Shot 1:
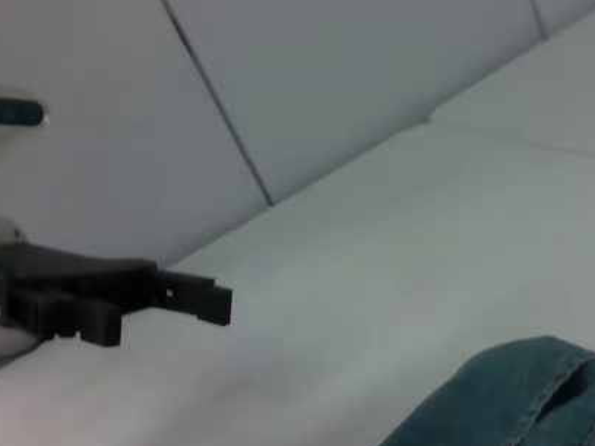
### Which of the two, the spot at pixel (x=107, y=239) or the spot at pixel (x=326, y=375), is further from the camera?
That's the spot at pixel (x=107, y=239).

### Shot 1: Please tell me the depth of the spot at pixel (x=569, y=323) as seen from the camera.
Roughly 54.2 centimeters.

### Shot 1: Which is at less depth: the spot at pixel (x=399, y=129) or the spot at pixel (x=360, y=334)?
The spot at pixel (x=360, y=334), it seems.

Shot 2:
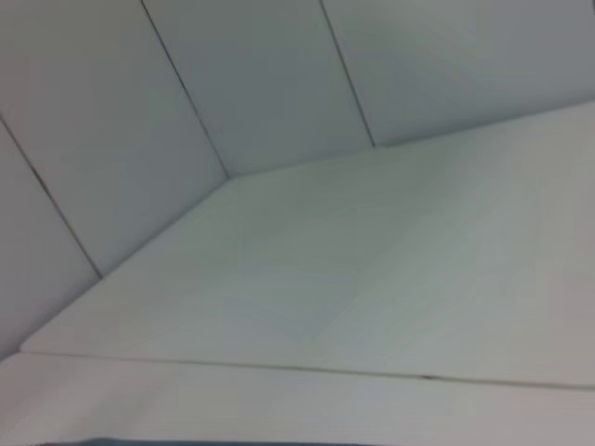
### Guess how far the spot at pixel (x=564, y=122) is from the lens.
Around 73.3 centimeters.

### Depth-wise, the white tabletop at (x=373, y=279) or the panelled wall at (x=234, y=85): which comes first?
The white tabletop.

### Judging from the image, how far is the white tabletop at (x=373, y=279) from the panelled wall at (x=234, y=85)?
I'd say 53.2 centimeters.

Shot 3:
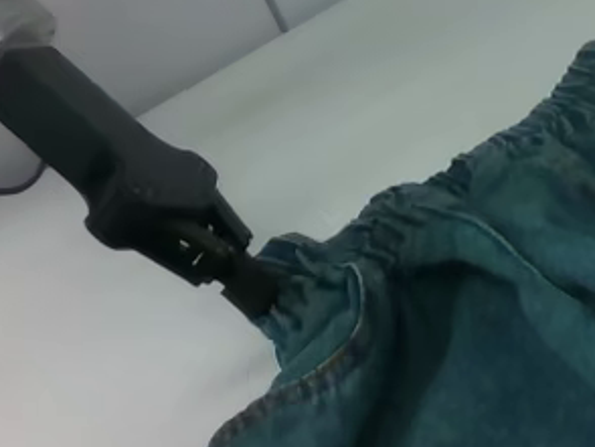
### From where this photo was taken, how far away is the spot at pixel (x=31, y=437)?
The camera is 58.5 centimeters from the spot at pixel (x=31, y=437).

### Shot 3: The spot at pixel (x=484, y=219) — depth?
The depth is 50.8 centimeters.

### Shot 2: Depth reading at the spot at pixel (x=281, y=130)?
Depth: 97.9 centimeters.

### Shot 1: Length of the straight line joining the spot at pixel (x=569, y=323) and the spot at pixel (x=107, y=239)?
It comes to 53.0 centimeters.

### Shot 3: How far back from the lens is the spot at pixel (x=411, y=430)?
43.6 centimeters, roughly.

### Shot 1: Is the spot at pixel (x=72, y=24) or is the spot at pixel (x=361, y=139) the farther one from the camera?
The spot at pixel (x=361, y=139) is further away.

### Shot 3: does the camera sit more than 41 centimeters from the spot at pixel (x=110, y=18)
Yes.

